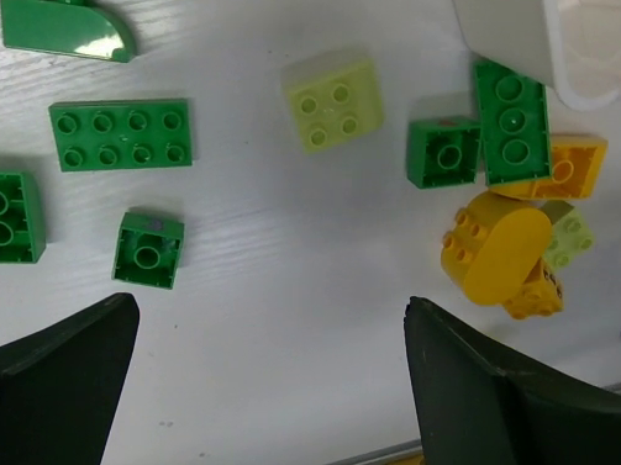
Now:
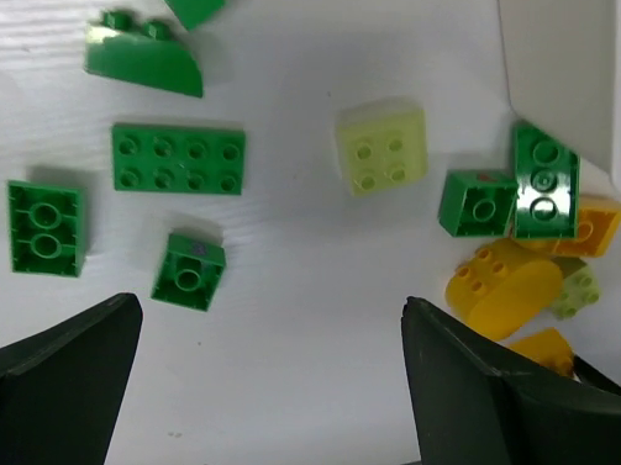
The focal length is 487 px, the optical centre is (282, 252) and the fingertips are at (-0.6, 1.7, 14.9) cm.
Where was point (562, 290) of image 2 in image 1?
[551, 238]
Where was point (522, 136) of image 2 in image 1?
[483, 74]
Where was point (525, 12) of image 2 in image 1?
out of view
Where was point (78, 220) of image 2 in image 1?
[26, 203]
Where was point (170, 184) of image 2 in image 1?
[117, 160]
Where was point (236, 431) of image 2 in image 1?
[229, 416]
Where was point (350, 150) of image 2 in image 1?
[295, 105]
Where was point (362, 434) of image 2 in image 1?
[363, 413]
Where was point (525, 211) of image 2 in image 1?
[494, 154]
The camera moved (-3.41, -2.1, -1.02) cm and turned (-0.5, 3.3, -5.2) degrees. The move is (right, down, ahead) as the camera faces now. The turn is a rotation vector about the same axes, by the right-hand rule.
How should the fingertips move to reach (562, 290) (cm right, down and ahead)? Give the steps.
Match in image 1: (551, 238)
Lens distortion: small
Corrected for the turn = (551, 238) rotated by (0.5, -3.3, 5.2) degrees = (516, 257)
Parallax in x = 516 - 562 = -46 px
Pixels from centre = 516 - 282 = 234 px
Depth = (focal length * move right - pixels from centre * move ahead) / parallax = (487 * (-3.41) - 234 * (-1.02)) / (-46) = (-1660.67 - (-238.68)) / (-46) = -1421.99 / (-46) = 30.9 cm
Right of the camera = (x - centre x) * depth / focal length = (562 - 282) * 30.9 / 487 = 17.8 cm
Down from the camera = (y - centre y) * depth / focal length = (290 - 252) * 30.9 / 487 = 2.4 cm
From the fingertips = (right, down, depth) - fingertips = (17.8, 2.4, 30.9) - (-0.6, 1.7, 14.9) = (18.4, 0.7, 16.0) cm
Would the fingertips close on that exact spot? no
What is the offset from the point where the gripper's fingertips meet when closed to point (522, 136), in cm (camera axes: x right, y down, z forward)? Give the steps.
Match in image 1: (483, 74)
Lens distortion: small
Corrected for the turn = (483, 74) rotated by (0.5, -3.3, 5.2) degrees = (467, 91)
Parallax in x = 467 - 522 = -55 px
Pixels from centre = 467 - 282 = 185 px
Depth = (focal length * move right - pixels from centre * move ahead) / parallax = (487 * (-3.41) - 185 * (-1.02)) / (-55) = (-1660.67 - (-188.7)) / (-55) = -1471.97 / (-55) = 26.8 cm
Right of the camera = (x - centre x) * depth / focal length = (522 - 282) * 26.8 / 487 = 13.2 cm
Down from the camera = (y - centre y) * depth / focal length = (136 - 252) * 26.8 / 487 = -6.4 cm
From the fingertips = (right, down, depth) - fingertips = (13.2, -6.4, 26.8) - (-0.6, 1.7, 14.9) = (13.8, -8.1, 11.9) cm
Would the fingertips close on that exact spot? no
